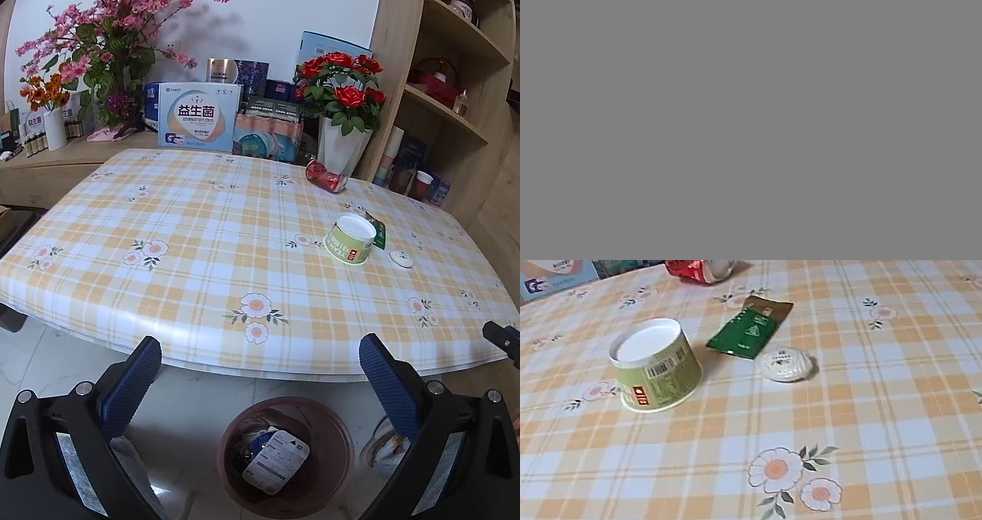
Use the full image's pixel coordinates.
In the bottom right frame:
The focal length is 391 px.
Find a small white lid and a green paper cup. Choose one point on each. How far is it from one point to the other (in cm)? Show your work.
Small white lid: pixel (786, 365), depth ≈ 33.4 cm
Green paper cup: pixel (655, 365), depth ≈ 32.5 cm
Gap across the image ≈ 11.3 cm
Depth gap = 33.4 - 32.5 = 0.9 cm
Straight-line distance = √(gap across the image² + depth gap²) = √(11.3² + 0.9²) = 11.3 cm
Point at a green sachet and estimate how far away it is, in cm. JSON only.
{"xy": [749, 325], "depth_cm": 39.7}
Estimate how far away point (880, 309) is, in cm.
40.1
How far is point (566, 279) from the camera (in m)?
0.80
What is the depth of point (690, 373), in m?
0.35
